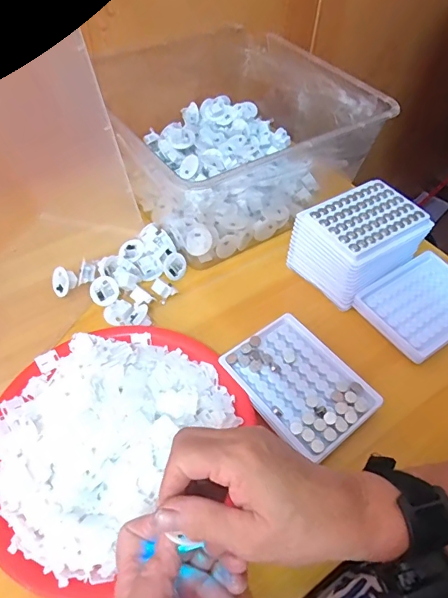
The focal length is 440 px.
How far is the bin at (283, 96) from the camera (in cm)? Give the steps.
Edges: (130, 182), (397, 101)
Physical span: about 37.5 cm
Span in pixels = sqrt((397 - 130)^2 + (182 - 101)^2) = 279 px
Distance = focal length * physical span / span in pixels = 440 * 37.5 / 279 = 59.1 cm
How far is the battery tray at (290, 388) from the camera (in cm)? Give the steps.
Edges: (250, 337), (349, 436)
Physical span: about 13.4 cm
Span in pixels = sqrt((349 - 250)^2 + (436 - 337)^2) = 140 px
Distance = focal length * physical span / span in pixels = 440 * 13.4 / 140 = 42.1 cm
